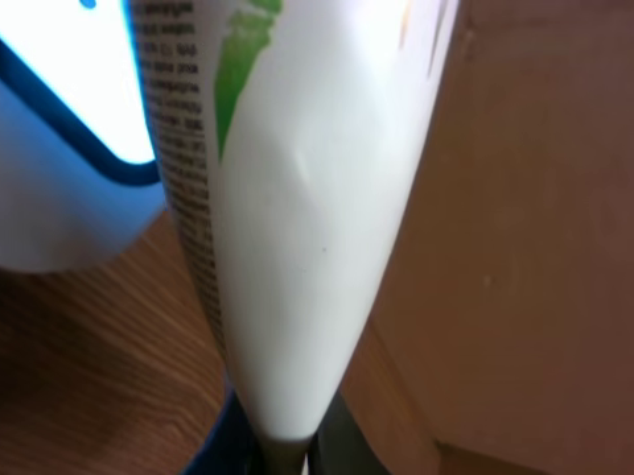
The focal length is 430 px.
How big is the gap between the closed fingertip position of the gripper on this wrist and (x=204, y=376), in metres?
0.14

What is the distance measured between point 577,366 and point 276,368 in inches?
15.15

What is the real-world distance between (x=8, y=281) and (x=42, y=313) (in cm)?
1.7

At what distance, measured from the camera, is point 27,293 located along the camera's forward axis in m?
0.14

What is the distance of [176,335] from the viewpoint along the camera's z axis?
0.20m

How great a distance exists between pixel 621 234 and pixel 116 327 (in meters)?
0.27

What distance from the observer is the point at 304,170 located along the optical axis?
0.05 m

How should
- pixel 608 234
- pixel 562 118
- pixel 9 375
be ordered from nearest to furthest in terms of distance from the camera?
pixel 9 375
pixel 562 118
pixel 608 234

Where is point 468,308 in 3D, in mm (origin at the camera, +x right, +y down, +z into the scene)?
(121, 57, 354)

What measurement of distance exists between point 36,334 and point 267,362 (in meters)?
0.13

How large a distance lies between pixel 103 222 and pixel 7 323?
4.9cm

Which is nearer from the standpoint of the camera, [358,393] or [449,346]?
[358,393]

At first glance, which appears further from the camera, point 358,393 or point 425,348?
point 425,348

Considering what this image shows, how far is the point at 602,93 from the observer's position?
0.635 ft

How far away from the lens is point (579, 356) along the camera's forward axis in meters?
0.36

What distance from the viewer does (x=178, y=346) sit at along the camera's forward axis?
0.20 meters

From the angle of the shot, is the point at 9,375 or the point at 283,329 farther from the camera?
the point at 9,375

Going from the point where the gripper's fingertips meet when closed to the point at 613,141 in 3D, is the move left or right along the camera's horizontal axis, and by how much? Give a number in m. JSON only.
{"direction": "right", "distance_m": 0.146}

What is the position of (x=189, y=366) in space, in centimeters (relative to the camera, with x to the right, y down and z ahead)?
(-6.4, 6.5, 21.2)

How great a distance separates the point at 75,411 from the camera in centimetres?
16.0

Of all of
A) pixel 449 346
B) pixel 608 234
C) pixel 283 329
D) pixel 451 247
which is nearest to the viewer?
pixel 283 329

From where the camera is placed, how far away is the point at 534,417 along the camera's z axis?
471mm

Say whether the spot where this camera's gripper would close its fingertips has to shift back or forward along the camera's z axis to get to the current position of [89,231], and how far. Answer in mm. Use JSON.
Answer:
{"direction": "forward", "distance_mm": 65}

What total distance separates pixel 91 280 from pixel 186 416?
3.51 inches

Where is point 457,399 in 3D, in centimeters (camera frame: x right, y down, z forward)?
(15.9, 18.5, 50.1)

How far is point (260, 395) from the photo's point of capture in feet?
0.22

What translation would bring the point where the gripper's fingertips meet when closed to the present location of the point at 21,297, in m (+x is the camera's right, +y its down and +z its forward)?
(-0.096, -0.013, 0.048)
